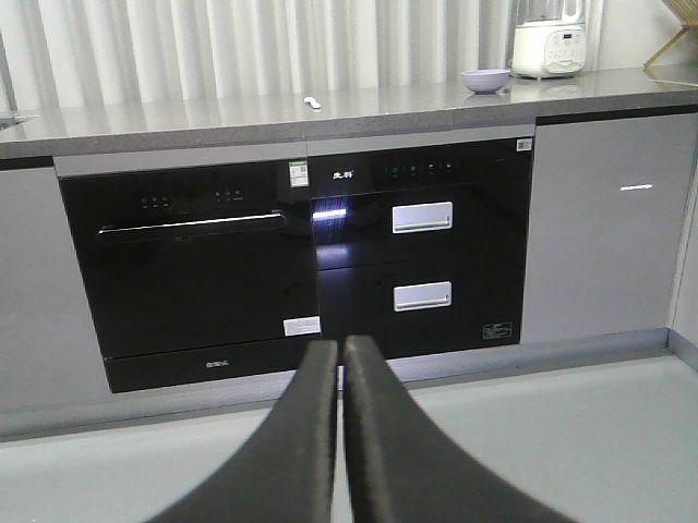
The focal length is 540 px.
Between the surface at (x=132, y=204) and the surface at (x=170, y=87), the nearer to the camera turns out to be the surface at (x=132, y=204).
Between the surface at (x=195, y=359) and the surface at (x=693, y=67), the nearer to the camera turns out to be the surface at (x=195, y=359).
Of the surface at (x=154, y=19) and the surface at (x=669, y=408), the one sitting further away is the surface at (x=154, y=19).
